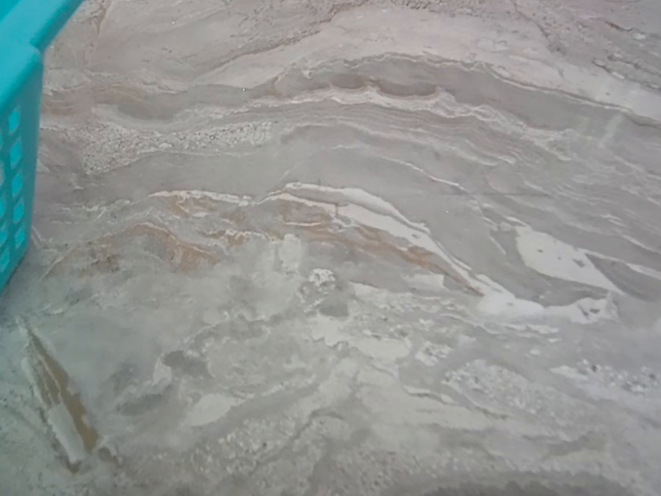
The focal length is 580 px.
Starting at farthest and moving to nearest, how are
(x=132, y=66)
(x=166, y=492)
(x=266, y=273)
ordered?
(x=132, y=66) > (x=266, y=273) > (x=166, y=492)

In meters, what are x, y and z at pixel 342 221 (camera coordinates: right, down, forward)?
(0.002, -0.010, 0.243)

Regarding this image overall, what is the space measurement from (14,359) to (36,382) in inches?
0.48

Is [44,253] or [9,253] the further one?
[44,253]

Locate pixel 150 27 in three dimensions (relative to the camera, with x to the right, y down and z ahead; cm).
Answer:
(-10.1, -11.7, 31.1)

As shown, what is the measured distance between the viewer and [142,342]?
0.193m

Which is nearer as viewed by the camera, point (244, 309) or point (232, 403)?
point (232, 403)

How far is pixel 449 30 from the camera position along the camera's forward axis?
34.3 cm

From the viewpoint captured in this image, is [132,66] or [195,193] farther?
[132,66]

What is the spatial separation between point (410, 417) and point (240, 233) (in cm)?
8.7

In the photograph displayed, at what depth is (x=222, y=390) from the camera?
189mm

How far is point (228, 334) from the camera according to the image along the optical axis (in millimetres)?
201

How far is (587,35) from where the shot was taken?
354 millimetres

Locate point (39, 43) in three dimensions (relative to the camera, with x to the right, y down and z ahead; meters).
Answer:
(-0.067, -0.045, 0.122)

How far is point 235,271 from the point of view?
21.8 centimetres

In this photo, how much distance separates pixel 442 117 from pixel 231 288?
5.43 inches

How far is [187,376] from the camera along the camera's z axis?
0.189 m

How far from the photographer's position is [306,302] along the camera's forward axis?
215 millimetres

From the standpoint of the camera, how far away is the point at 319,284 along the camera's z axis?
0.221 meters

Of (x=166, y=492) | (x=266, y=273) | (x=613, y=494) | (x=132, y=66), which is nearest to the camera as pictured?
(x=166, y=492)

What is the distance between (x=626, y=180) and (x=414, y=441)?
0.508ft

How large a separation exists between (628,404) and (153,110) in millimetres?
212

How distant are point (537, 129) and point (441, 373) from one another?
138 mm
